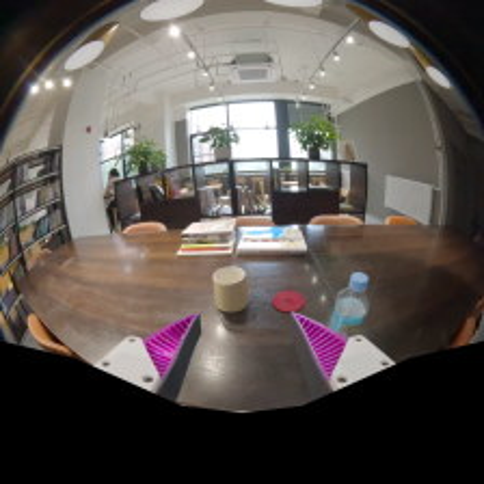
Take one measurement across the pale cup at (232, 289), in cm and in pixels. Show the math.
True span: about 7.7 cm
Edges: (214, 289), (247, 289)
Span in pixels = 247 - 214 = 33 px
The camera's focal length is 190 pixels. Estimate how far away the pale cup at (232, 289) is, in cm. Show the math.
Depth = focal length * true span / span in pixels = 190 * 7.7 / 33 = 44.3 cm
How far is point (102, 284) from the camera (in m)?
0.58
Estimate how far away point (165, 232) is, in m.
1.14
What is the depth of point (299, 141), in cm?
179.5
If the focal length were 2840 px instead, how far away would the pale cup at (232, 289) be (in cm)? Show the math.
Depth = focal length * true span / span in pixels = 2840 * 7.7 / 33 = 662.7 cm
